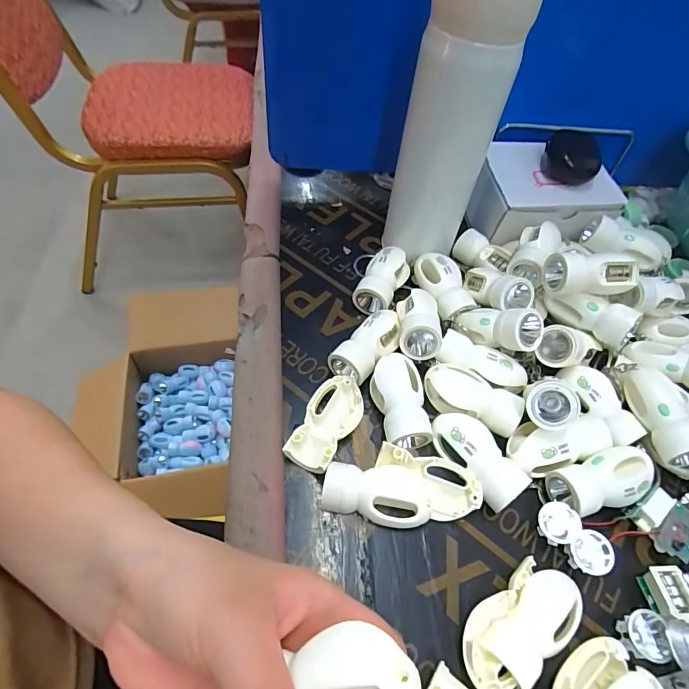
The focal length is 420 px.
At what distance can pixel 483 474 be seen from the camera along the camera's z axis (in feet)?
0.825

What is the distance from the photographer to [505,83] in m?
0.264

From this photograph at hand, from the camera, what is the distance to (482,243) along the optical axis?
0.370 meters

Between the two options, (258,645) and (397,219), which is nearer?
(258,645)

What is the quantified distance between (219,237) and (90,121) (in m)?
0.469

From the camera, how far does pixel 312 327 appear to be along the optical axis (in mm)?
333

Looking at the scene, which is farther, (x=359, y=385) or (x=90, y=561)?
(x=359, y=385)

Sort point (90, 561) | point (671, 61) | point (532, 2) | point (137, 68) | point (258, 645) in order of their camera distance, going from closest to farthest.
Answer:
point (258, 645), point (90, 561), point (532, 2), point (671, 61), point (137, 68)

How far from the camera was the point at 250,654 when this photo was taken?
14.0 cm

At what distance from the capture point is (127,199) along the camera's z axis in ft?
3.440

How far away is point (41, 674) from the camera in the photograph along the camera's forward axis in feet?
0.802

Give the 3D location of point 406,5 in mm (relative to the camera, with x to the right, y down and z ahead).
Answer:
(39, -212, 262)

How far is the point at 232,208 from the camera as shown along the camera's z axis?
1278mm

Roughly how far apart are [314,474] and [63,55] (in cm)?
127.0

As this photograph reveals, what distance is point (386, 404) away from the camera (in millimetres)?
275

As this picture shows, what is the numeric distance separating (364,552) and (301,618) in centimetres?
7.9

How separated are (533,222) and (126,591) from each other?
1.224 ft

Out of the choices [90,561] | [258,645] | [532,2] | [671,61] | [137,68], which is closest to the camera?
[258,645]

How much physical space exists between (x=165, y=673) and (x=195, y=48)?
2045 mm

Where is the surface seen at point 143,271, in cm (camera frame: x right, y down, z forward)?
(-61.6, -22.4, 133.5)

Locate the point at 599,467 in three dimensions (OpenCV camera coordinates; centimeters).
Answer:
(15.6, 7.5, 25.0)

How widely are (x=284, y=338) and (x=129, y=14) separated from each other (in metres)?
2.698
